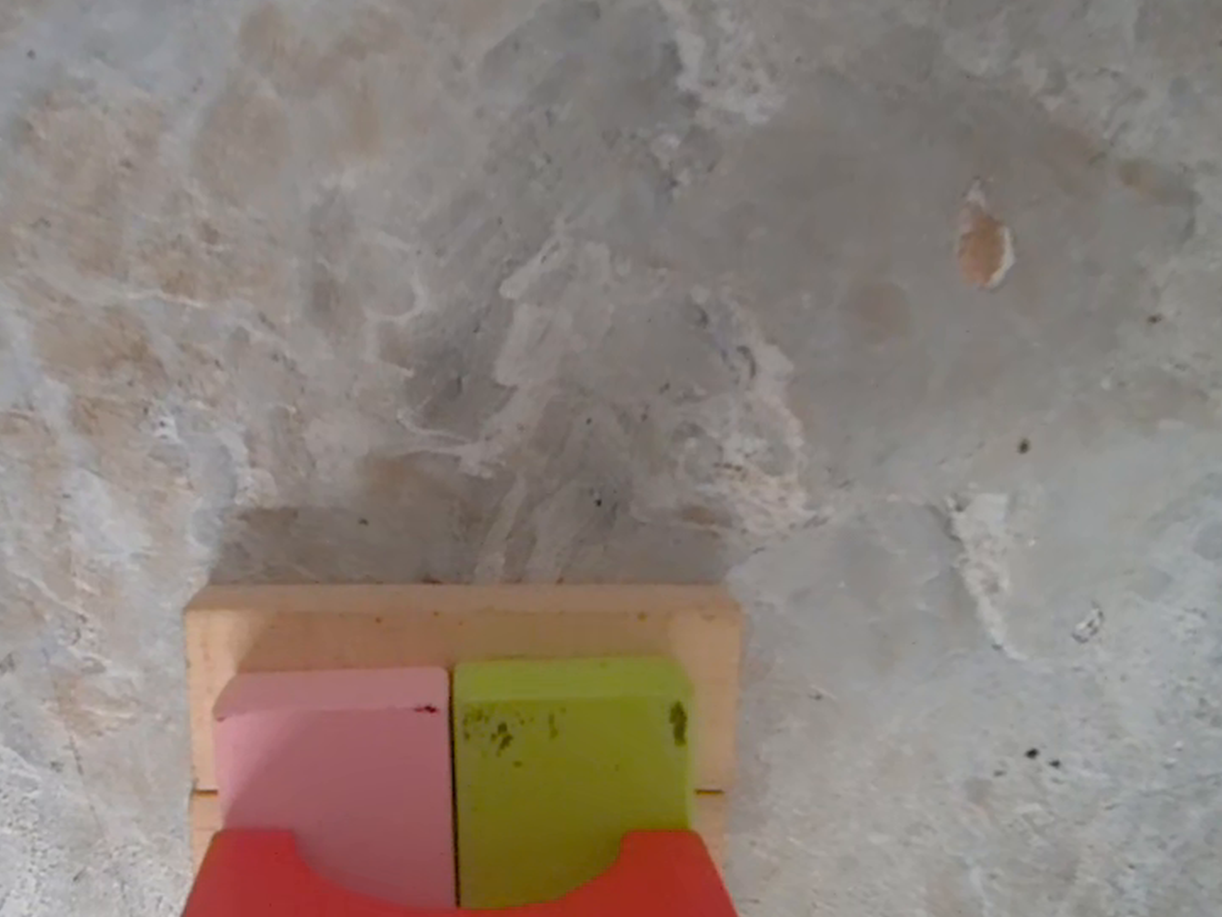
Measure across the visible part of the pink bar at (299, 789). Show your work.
Actual size ≈ 2.9 cm
Endpoints: (217, 792), (449, 785)
Apparent size = √((449 - 217)² + (792 - 785)²) = 232 px
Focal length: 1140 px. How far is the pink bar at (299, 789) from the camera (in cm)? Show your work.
Depth = focal length × actual size / apparent size = 1140 × 2.9 / 232 = 14.2 cm
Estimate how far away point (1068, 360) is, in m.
0.159
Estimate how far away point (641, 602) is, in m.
0.155
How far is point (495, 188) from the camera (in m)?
0.154
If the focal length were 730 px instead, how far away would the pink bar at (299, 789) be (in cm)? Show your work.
Depth = focal length × actual size / apparent size = 730 × 2.9 / 232 = 9.1 cm
